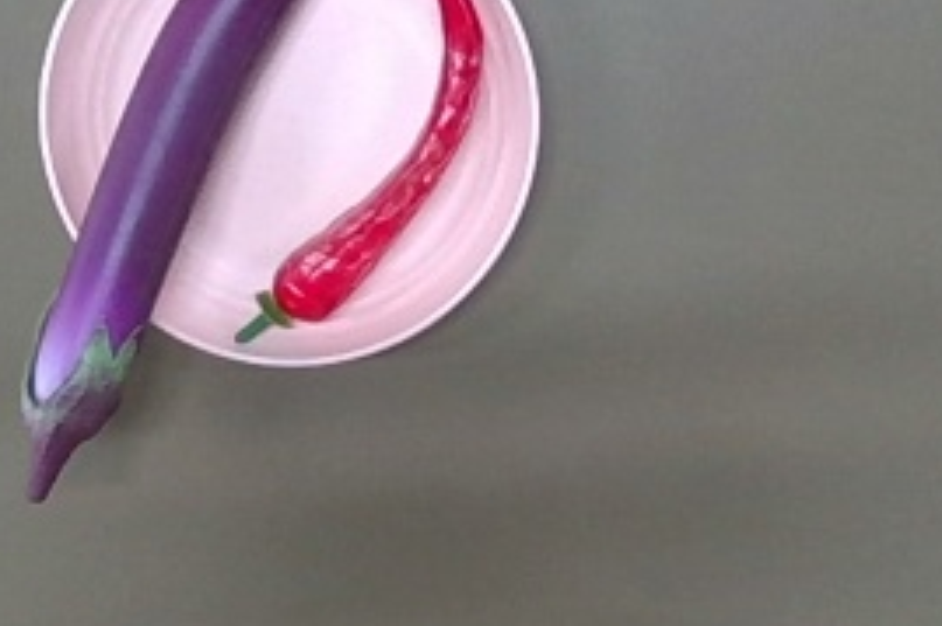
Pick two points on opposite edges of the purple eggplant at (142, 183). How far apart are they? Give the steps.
True span ≈ 3.7 cm
Opposite edges: (102, 166), (192, 206)
Apparent span = √((192 - 102)² + (206 - 166)²) = 98 px
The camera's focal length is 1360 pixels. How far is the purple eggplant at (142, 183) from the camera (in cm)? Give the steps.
Distance = focal length · true span / apparent span = 1360 · 3.7 / 98 = 51.3 cm
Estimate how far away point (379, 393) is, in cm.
56.9
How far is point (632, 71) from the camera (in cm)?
55.1
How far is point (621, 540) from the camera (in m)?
0.57
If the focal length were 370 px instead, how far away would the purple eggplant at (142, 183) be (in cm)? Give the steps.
Distance = focal length · true span / apparent span = 370 · 3.7 / 98 = 14.0 cm
